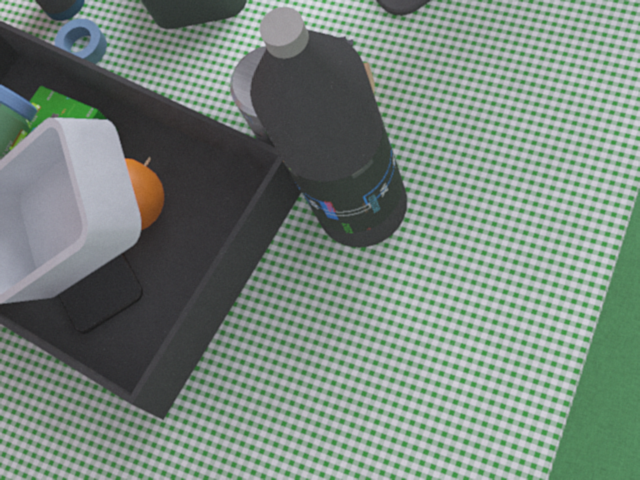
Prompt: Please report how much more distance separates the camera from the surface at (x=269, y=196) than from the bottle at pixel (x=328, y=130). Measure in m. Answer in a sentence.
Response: From the viewpoint, the surface at (x=269, y=196) is farther than the bottle at pixel (x=328, y=130) by approximately 0.189 m.

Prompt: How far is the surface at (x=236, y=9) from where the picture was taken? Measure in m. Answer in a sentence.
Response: The surface at (x=236, y=9) has a depth from the camera of 1.030 m.

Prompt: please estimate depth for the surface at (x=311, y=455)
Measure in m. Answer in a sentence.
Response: Seen from the camera, the surface at (x=311, y=455) lies at a depth of 0.856 m.

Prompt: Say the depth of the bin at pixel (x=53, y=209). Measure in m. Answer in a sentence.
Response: The distance between the lens and the bin at pixel (x=53, y=209) is 0.897 m.

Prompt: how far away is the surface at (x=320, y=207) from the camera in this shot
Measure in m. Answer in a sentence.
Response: By my estimate, the surface at (x=320, y=207) is 0.836 m from the camera.

